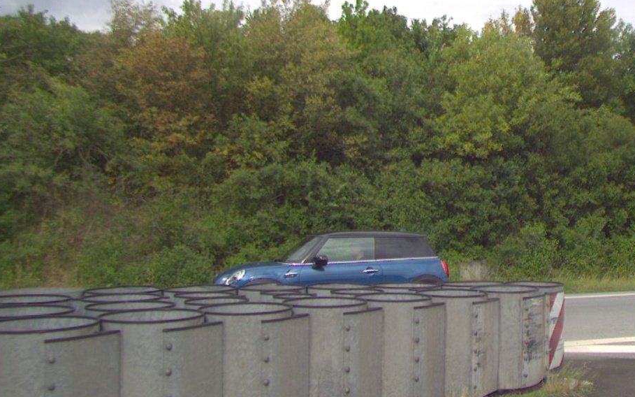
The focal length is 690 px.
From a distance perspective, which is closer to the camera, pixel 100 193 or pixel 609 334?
pixel 609 334

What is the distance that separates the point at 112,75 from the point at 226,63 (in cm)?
369

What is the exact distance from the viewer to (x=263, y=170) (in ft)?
61.7

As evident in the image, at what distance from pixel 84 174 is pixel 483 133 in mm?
10762

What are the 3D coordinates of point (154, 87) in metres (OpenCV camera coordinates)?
(-4.49, -2.99, 20.54)

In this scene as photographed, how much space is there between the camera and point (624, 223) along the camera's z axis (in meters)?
20.4

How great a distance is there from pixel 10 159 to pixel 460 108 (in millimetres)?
12864

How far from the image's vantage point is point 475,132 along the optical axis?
19.8 metres

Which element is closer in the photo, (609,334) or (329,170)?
(609,334)

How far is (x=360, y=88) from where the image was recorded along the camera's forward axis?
19892mm

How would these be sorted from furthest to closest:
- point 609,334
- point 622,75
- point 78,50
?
point 622,75 → point 78,50 → point 609,334

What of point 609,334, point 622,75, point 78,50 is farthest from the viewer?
point 622,75

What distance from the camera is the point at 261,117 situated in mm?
20256

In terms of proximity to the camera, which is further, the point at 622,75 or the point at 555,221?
the point at 622,75

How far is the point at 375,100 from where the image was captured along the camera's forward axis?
69.1 feet

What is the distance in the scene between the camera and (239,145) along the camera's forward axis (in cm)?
1962

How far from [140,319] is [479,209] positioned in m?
15.9

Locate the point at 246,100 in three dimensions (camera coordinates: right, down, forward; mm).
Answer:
(-1997, -2731, 20883)

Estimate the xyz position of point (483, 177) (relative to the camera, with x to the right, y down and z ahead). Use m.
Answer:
(4.80, -0.60, 19.68)

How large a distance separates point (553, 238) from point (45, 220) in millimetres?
13799

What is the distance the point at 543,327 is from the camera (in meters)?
9.48

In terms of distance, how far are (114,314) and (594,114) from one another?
20472 millimetres

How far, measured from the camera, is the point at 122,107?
70.2 ft
